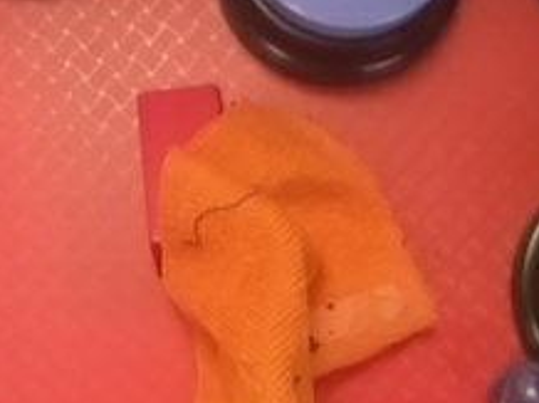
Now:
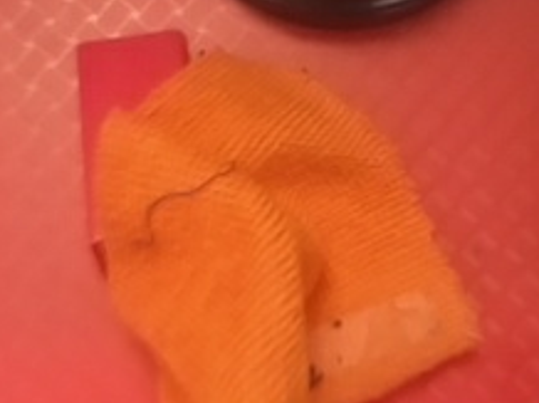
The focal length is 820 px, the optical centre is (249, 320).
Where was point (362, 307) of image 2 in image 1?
[349, 294]
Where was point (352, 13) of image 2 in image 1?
[345, 74]
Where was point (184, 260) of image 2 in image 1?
[219, 257]
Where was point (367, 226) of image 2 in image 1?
[354, 234]
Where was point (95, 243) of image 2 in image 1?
[153, 243]
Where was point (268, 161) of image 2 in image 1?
[281, 185]
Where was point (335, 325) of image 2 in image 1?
[329, 306]
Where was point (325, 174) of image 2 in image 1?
[323, 195]
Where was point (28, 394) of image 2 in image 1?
[97, 356]
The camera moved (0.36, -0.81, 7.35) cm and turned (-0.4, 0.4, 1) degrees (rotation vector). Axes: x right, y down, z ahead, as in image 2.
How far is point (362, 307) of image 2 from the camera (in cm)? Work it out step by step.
In image 1: (349, 294)
Lens distortion: small
Without the rotation = (349, 294) rotated by (0.4, -0.4, -1) degrees = (343, 287)
Disparity in y = 287 − 307 = -20 px
Pixels from centre = 287 − 320 = -33 px
Depth = (focal length × move down − pixels from centre × move ahead) / disparity = (820 × (-0.81) − (-33) × 7.35) / (-20) = (-664.2 − (-242.55)) / (-20) = -421.65 / (-20) = 21.1 cm
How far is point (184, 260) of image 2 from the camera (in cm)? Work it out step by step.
In image 1: (219, 257)
Lens distortion: small
Without the rotation = (219, 257) rotated by (0.4, -0.4, -1) degrees = (212, 252)
Disparity in x = 212 − 184 = 28 px
Pixels from centre = 212 − 249 = -37 px
Depth = (focal length × move right − pixels from centre × move ahead) / disparity = (820 × 0.36 − (-37) × 7.35) / 28 = (295.2 − (-271.95)) / 28 = 567.15 / 28 = 20.3 cm
